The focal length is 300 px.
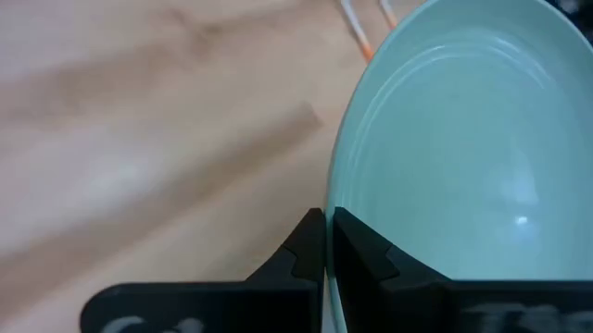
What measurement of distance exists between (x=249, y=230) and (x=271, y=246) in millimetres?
23

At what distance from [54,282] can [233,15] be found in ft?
0.818

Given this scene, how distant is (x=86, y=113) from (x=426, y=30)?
0.218m

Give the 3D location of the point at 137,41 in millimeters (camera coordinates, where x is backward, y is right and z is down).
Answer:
(-232, -126, -101)

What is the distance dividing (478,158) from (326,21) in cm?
25.5

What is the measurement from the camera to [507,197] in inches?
5.71

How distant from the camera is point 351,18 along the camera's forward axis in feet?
1.151

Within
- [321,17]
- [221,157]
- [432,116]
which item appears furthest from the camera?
[321,17]

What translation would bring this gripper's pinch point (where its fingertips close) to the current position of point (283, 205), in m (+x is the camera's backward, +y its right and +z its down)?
(-0.152, -0.023, 0.013)

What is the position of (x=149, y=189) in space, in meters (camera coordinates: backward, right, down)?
(-0.216, -0.108, 0.014)

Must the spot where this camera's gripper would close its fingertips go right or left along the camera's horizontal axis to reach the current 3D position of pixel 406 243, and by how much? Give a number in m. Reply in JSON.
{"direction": "right", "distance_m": 0.035}

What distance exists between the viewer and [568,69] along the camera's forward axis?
147mm

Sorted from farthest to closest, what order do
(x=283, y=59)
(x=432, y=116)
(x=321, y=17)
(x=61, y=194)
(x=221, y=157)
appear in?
(x=321, y=17) → (x=283, y=59) → (x=221, y=157) → (x=61, y=194) → (x=432, y=116)

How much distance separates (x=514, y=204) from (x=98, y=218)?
24.5cm

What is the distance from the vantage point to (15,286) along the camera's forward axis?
0.173m

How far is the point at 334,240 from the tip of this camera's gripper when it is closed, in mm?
19

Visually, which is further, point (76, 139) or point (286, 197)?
point (286, 197)

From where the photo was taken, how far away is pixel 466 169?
0.452ft

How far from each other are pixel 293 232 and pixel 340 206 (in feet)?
0.104

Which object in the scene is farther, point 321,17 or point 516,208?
point 321,17

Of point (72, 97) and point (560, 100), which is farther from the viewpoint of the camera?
point (72, 97)

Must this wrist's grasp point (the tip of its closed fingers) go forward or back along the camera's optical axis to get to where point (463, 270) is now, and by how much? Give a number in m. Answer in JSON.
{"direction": "forward", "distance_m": 0.029}

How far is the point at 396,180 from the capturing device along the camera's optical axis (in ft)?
0.417

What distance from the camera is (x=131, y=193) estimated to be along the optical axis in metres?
0.209

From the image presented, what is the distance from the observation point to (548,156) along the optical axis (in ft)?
0.494

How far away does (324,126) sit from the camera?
30.0 centimetres

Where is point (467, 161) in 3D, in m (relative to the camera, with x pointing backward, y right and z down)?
(-0.138, 0.078, -0.004)
